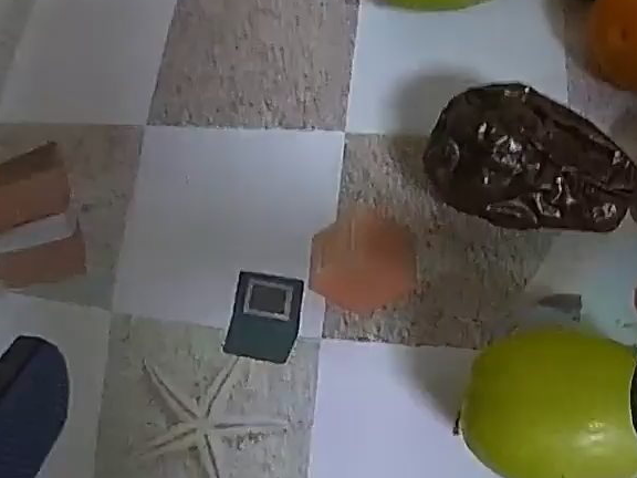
The way the green fruit at (550,396) must go, vertically in the frame, to land at the dark wrinkled date at (507,156) is up.
To sit at the horizontal centre of the frame, the dark wrinkled date at (507,156) should move left.
